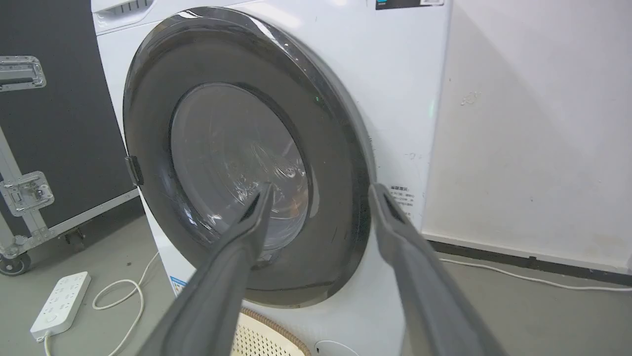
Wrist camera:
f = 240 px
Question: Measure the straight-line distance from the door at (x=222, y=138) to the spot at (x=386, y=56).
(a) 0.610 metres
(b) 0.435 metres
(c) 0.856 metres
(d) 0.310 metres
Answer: d

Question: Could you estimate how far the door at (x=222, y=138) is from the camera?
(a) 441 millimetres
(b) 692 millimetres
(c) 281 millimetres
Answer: a

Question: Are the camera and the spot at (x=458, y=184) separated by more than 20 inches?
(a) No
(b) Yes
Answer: b

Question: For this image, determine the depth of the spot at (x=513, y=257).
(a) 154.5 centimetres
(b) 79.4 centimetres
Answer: b

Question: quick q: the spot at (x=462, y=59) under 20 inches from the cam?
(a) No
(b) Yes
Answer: a

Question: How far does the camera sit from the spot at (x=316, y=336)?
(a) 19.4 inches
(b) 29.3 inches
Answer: a

